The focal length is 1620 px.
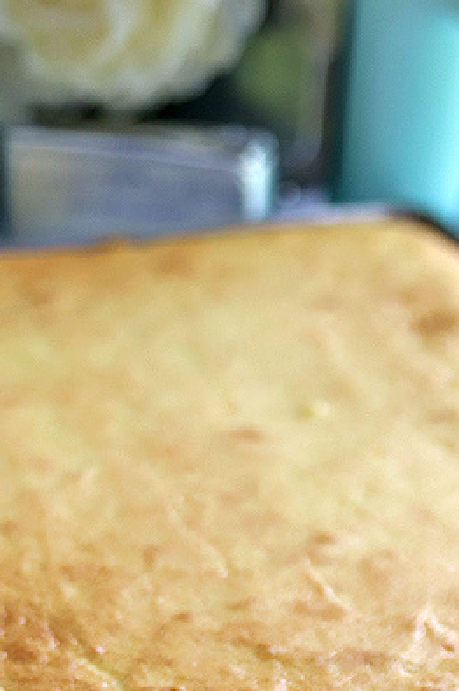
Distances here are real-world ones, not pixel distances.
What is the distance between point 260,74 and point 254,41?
0.03m

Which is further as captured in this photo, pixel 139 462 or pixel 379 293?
pixel 379 293

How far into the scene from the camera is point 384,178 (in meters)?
1.19

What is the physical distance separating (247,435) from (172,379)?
0.28 feet

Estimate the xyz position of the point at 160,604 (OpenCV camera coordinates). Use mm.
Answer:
(-29, 109, 683)

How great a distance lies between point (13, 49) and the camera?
1.28 meters

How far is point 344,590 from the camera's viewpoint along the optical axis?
0.70m

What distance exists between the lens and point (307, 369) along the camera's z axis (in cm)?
93

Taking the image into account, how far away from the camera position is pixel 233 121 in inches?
57.1

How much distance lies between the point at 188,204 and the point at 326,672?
1.98 ft

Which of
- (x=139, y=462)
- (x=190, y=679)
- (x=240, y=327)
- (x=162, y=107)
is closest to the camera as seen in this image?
(x=190, y=679)

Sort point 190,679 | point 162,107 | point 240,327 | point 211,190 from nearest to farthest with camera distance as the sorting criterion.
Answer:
point 190,679
point 240,327
point 211,190
point 162,107

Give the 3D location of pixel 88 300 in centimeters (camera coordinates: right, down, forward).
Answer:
(-9, -3, 101)

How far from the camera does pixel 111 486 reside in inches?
31.1

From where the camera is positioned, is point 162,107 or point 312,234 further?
point 162,107

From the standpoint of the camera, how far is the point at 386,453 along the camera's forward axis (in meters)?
0.82

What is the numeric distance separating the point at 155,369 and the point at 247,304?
0.11 meters

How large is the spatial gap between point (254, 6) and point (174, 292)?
1.20 ft

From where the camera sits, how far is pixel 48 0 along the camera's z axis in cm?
123

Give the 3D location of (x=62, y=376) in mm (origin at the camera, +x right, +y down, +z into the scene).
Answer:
(-95, 17, 918)

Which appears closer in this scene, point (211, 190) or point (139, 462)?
point (139, 462)

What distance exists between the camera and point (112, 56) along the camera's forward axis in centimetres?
123

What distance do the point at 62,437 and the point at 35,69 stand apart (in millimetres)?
481
